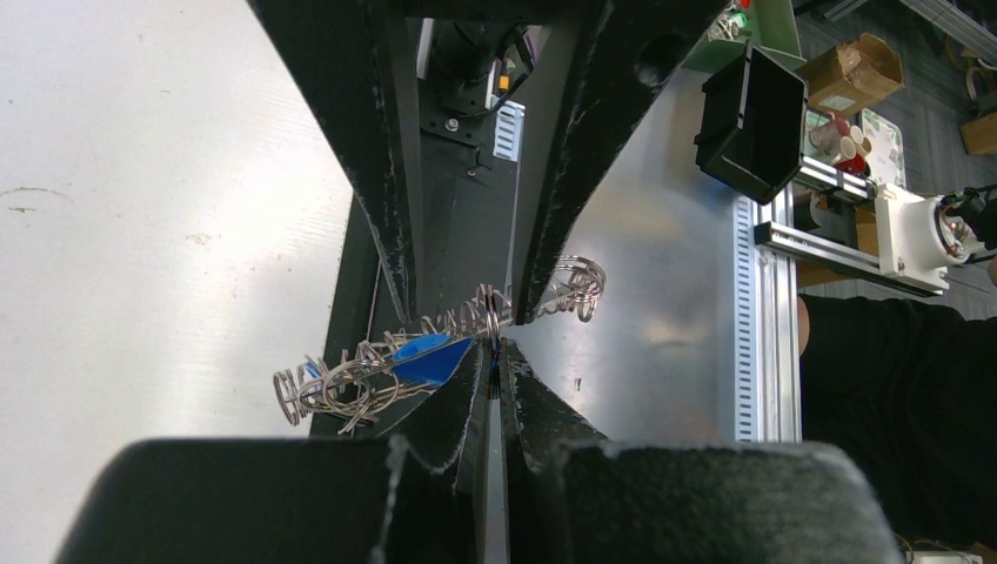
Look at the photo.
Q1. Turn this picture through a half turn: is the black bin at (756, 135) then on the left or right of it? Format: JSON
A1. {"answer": "left"}

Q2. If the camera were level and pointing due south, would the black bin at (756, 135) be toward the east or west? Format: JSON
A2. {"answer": "west"}

